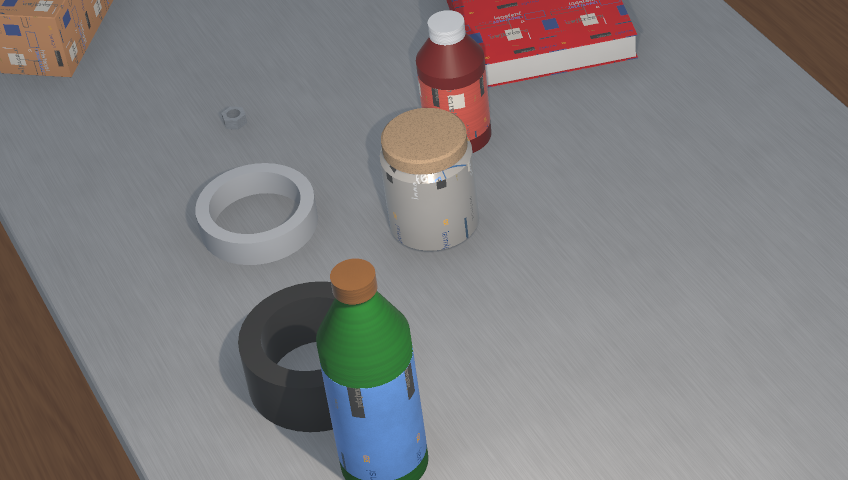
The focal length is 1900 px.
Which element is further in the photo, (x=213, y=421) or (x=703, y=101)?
(x=703, y=101)

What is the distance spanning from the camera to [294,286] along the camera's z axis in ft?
4.75

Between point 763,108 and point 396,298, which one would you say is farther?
point 763,108

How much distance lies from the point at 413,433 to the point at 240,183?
0.35 metres

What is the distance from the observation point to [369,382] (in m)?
1.27

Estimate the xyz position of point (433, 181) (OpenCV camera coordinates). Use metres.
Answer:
(0.007, -0.045, 1.473)

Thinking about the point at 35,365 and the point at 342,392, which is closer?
the point at 342,392

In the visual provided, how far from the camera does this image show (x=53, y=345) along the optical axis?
2559 millimetres

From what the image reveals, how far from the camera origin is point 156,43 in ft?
5.82

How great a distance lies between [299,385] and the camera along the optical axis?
1.37 metres

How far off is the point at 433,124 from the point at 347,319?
0.29m

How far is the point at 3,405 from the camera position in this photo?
248.7 centimetres

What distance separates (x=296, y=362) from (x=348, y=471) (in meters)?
0.14

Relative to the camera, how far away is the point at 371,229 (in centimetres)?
155.7

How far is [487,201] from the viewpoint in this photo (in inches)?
61.72

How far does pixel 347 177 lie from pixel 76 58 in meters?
0.32

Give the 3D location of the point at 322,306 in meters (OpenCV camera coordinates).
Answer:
(-0.077, 0.050, 1.442)

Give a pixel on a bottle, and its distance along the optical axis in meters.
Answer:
[370,380], 1.269 meters
